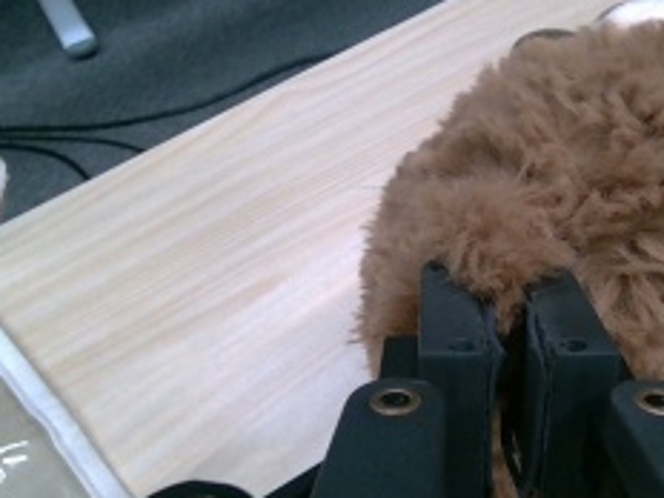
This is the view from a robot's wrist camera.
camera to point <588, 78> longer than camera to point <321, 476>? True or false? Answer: true
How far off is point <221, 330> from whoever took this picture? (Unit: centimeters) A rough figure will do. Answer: approx. 27 cm
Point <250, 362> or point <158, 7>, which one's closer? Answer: point <250, 362>
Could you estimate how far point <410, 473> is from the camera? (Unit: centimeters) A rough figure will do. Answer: approx. 6 cm
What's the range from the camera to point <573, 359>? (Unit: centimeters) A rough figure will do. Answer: approx. 7 cm
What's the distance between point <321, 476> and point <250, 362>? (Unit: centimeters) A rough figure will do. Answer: approx. 20 cm
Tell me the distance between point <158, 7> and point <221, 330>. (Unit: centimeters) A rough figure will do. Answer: approx. 157 cm
